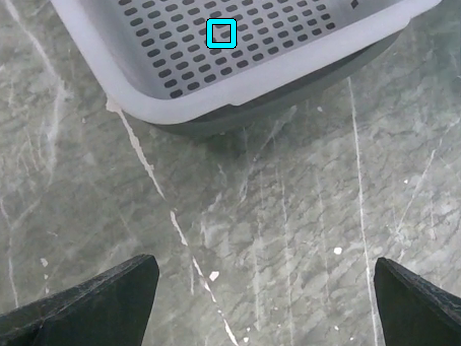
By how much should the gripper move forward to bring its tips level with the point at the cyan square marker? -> around 26.4 cm
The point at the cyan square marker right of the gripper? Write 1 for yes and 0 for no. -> 0
